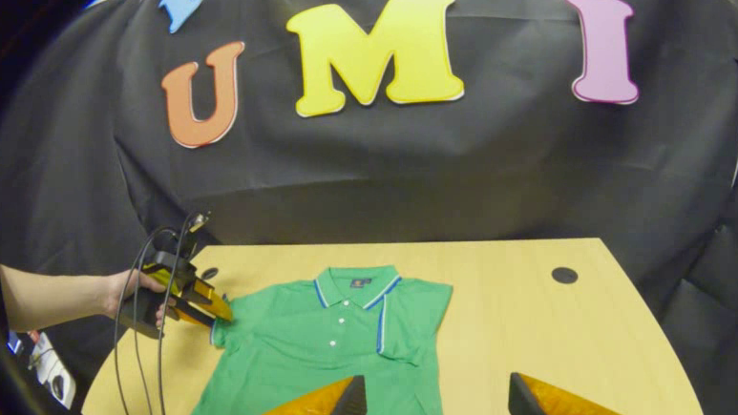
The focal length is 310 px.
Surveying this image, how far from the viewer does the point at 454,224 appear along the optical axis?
677 mm

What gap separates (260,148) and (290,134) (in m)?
0.090

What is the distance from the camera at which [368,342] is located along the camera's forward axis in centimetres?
44.2

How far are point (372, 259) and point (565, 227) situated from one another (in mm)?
463

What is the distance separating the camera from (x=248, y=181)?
73.0 cm

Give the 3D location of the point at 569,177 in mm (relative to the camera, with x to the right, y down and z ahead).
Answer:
(418, -87, 548)

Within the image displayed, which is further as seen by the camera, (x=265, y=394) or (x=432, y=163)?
(x=432, y=163)

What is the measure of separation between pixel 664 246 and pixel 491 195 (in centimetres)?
54.0

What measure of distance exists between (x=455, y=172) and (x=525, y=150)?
0.508ft

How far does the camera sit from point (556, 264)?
1.767 ft

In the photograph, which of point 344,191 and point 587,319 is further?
point 344,191

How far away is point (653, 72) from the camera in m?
0.369

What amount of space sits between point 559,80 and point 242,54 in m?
0.689

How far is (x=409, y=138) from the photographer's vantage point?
604mm

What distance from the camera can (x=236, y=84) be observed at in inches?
24.85

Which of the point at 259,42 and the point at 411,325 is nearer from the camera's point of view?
the point at 411,325

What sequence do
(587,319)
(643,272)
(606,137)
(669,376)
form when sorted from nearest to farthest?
(669,376), (587,319), (606,137), (643,272)

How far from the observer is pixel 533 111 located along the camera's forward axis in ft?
1.677

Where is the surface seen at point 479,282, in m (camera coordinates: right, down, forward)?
(0.209, 0.161, 0.536)

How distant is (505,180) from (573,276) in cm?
26.8

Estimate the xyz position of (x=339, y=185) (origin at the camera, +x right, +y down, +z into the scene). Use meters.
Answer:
(-0.068, -0.057, 0.688)

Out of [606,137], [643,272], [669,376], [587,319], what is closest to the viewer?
[669,376]

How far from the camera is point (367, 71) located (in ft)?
1.850
